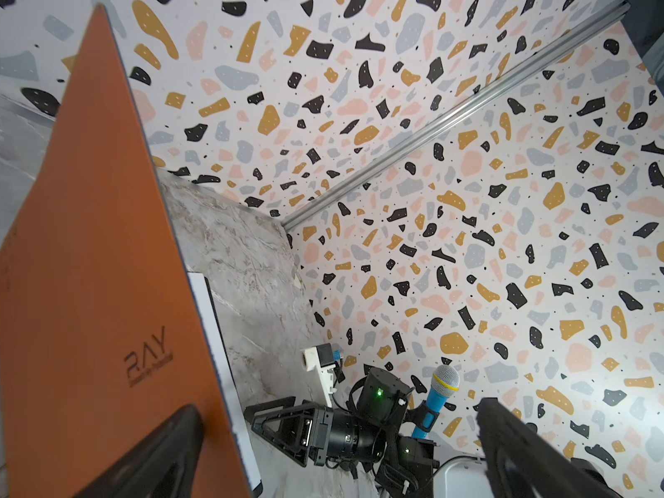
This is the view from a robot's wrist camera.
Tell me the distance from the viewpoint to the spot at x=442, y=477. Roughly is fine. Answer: Roughly 350 millimeters.
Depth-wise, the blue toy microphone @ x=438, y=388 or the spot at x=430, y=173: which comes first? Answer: The blue toy microphone @ x=438, y=388.
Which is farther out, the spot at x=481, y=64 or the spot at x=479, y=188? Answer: The spot at x=479, y=188.
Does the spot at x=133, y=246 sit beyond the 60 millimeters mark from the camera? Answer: Yes.
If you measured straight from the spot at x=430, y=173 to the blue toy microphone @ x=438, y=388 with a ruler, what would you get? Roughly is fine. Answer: Roughly 512 millimeters.
